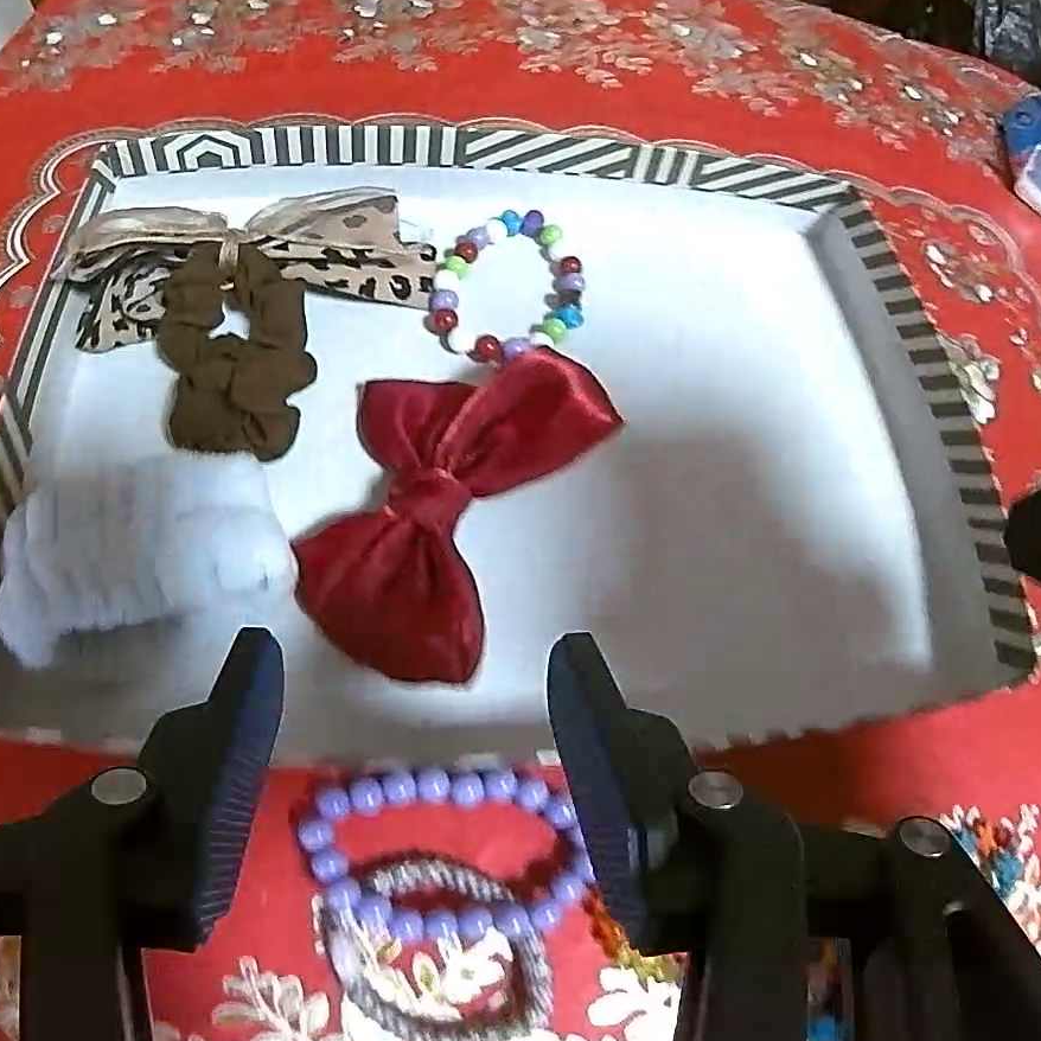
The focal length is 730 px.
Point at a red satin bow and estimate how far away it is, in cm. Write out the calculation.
Pixel: (446, 511)
Edges: (345, 655), (526, 348)
Span in the image = √((526 - 345)² + (655 - 348)²) = 356 px
Actual span ≈ 10.5 cm
Distance from the camera = focal length · actual span / span in the image = 730 · 10.5 / 356 = 21.5 cm
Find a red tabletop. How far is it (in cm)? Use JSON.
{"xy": [837, 37], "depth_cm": 43.5}
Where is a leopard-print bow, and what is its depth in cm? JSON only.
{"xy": [138, 274], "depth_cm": 24.2}
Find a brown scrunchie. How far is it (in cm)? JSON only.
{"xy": [232, 369], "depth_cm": 22.1}
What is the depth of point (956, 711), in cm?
19.8
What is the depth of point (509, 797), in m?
0.182
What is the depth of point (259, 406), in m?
0.213
